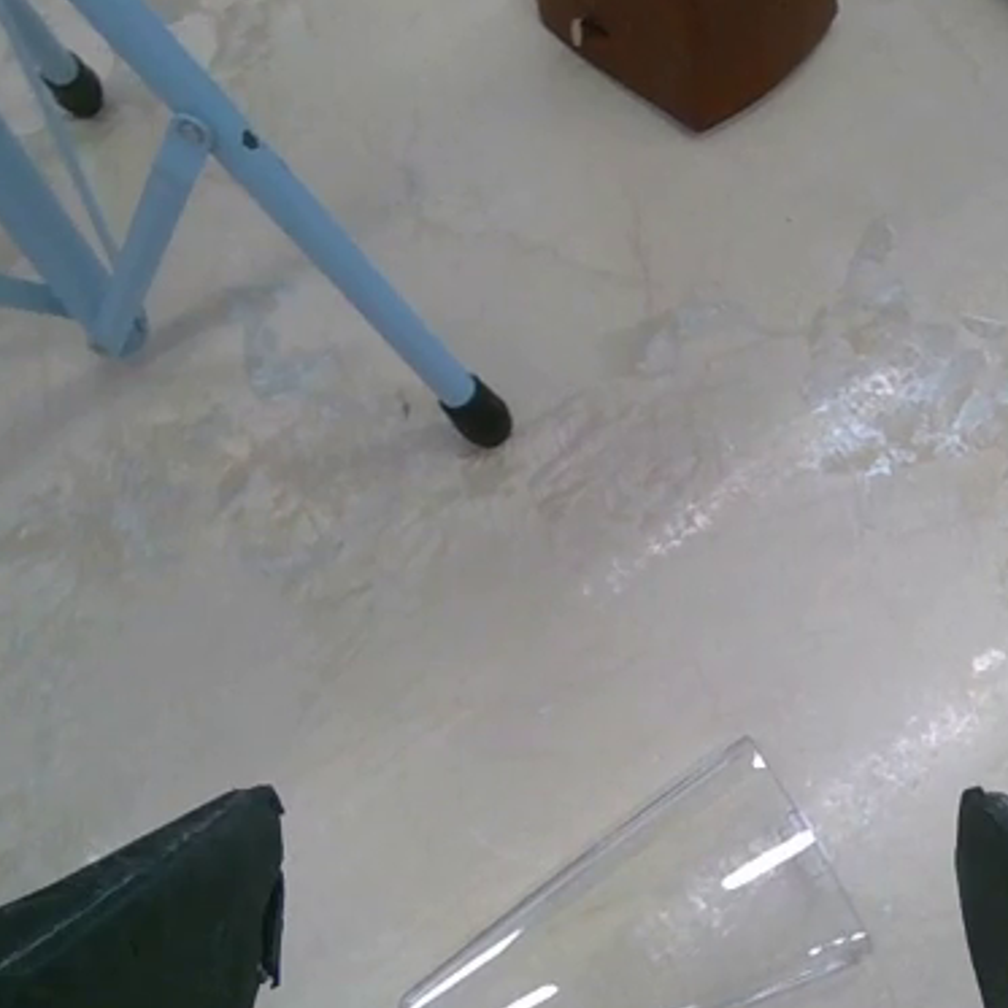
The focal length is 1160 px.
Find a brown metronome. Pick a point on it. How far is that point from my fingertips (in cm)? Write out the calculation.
Where the fingertips would meet: at (614, 817), depth ≈ 14.8 cm
Brown metronome: at (695, 33), depth ≈ 44.4 cm
Forward = object depth − fingertip depth = 44.4 − 14.8 = 29.6 cm
Right of the fingertips ≈ 1.5 cm
Down from the fingertips ≈ -25.2 cm
Distance = √(forward² + right² + down²) = √(29.6² + 1.5² + (-25.2)²) = 38.9 cm
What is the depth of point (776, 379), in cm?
44.1
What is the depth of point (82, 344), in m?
0.444
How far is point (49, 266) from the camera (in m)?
0.374
